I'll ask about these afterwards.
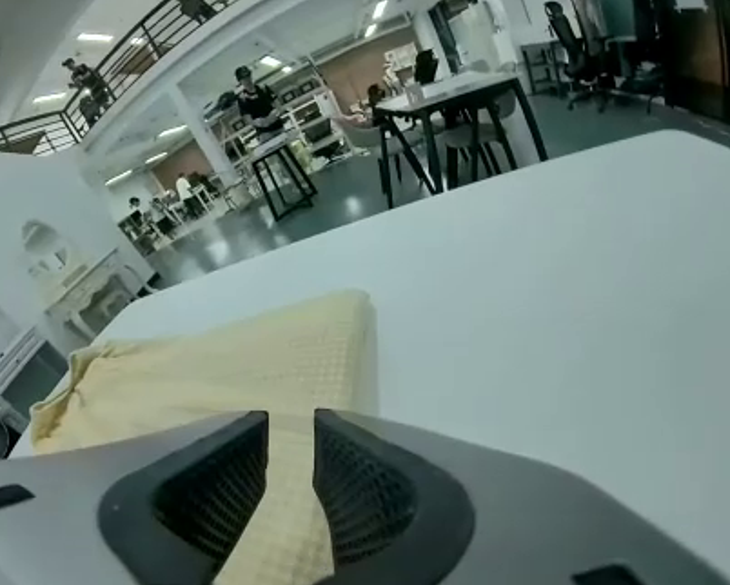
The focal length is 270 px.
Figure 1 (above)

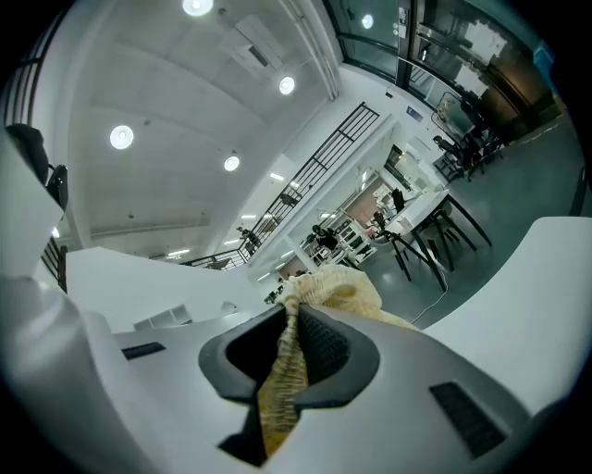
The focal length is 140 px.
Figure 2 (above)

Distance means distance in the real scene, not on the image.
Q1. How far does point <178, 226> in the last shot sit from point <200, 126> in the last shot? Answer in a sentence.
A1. Point <200, 126> in the last shot and point <178, 226> in the last shot are 176.7 inches apart.

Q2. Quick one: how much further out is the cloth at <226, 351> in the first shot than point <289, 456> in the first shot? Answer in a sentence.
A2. Seen from the camera, the cloth at <226, 351> in the first shot lies further off than point <289, 456> in the first shot by about 3.5 inches.

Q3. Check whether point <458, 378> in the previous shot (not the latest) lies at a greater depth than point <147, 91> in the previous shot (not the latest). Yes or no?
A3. no

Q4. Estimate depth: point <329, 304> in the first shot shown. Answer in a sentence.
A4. Measured from the camera, point <329, 304> in the first shot shown is 10.1 inches away.

